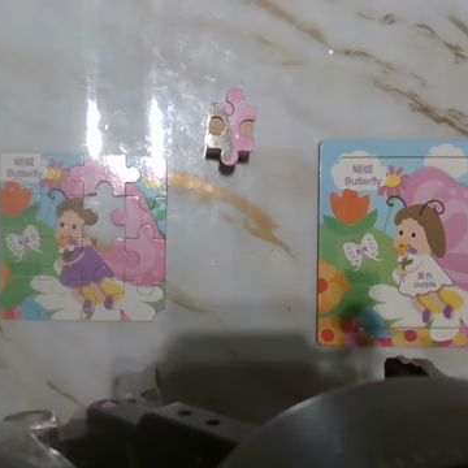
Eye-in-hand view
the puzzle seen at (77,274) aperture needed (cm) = 11.8
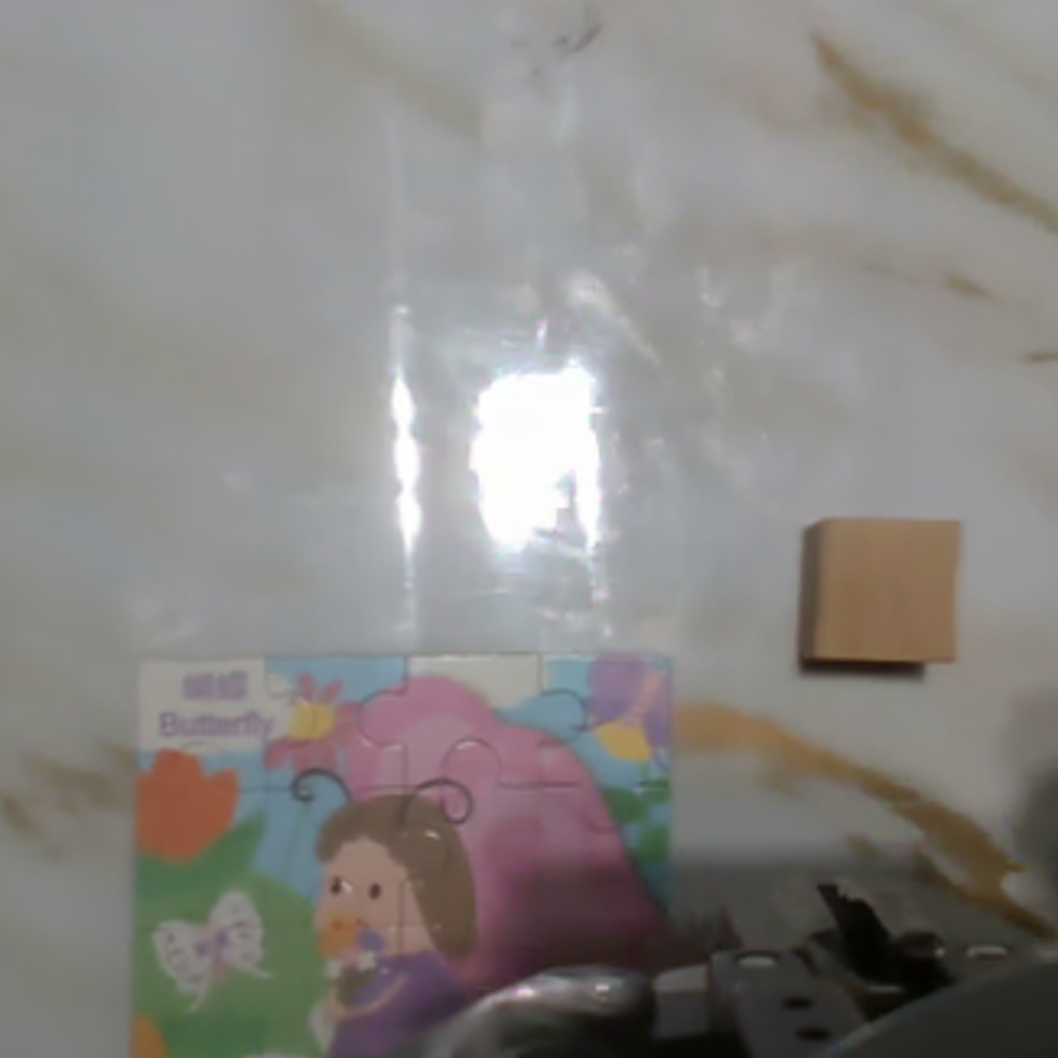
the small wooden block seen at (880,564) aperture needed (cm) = 3.1
